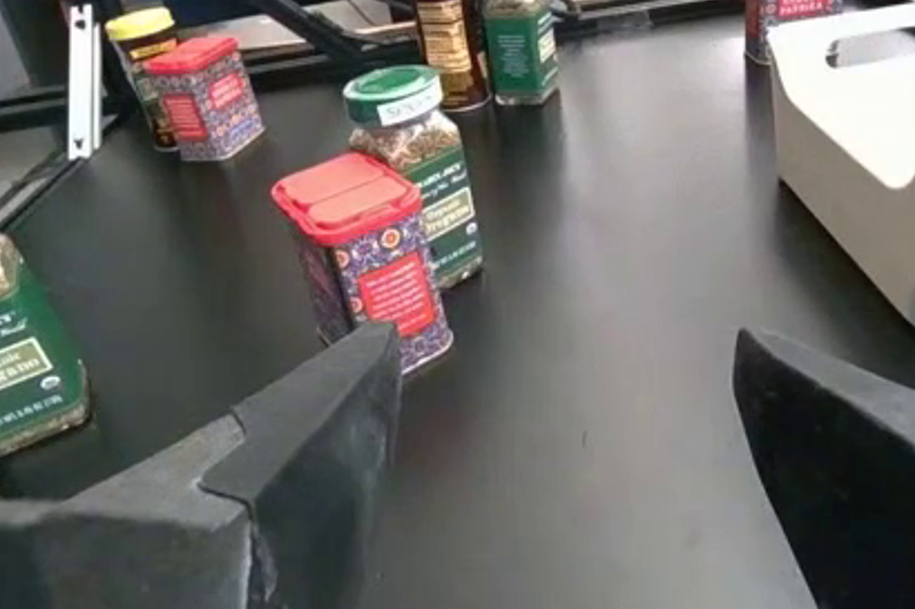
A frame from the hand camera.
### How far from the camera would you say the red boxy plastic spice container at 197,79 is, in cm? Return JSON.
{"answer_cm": 54.7}

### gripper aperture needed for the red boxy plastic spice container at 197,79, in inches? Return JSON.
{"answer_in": 2.6}

